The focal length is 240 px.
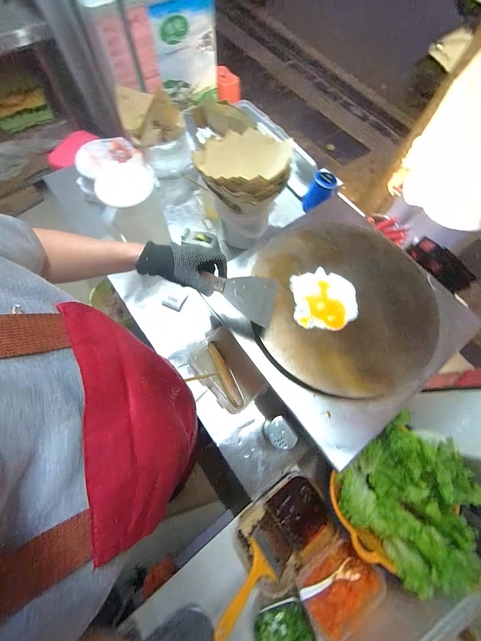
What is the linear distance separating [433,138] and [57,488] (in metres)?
1.35

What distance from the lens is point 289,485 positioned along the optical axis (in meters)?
0.58

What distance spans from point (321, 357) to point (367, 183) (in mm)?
2458

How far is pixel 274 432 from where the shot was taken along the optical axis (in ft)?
1.67

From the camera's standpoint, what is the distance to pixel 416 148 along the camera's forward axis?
90.6cm

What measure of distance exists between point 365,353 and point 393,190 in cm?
91.6

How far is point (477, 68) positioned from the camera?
0.70 m

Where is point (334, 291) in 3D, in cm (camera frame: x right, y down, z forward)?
(19.8, -6.3, 50.3)

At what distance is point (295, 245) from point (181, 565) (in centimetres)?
74.3

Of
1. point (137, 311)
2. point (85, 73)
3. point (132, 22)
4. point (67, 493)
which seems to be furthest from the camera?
point (85, 73)

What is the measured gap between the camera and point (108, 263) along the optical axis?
0.37 metres

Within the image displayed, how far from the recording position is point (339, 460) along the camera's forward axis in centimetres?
44.4

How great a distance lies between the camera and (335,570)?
521 mm

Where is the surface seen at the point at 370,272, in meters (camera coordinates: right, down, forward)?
(0.282, -0.109, 0.521)

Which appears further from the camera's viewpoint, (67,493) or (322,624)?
(322,624)

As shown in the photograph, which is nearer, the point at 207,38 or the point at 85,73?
the point at 207,38

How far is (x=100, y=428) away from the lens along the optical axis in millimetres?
222

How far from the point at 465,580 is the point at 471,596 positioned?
23 mm

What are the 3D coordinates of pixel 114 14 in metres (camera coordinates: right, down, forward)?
(-0.517, -1.264, 0.957)

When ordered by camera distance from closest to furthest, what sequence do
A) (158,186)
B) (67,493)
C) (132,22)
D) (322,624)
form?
(67,493) → (322,624) → (158,186) → (132,22)

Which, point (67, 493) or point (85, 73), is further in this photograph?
point (85, 73)

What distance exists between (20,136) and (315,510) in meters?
2.52

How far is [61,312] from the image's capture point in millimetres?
223
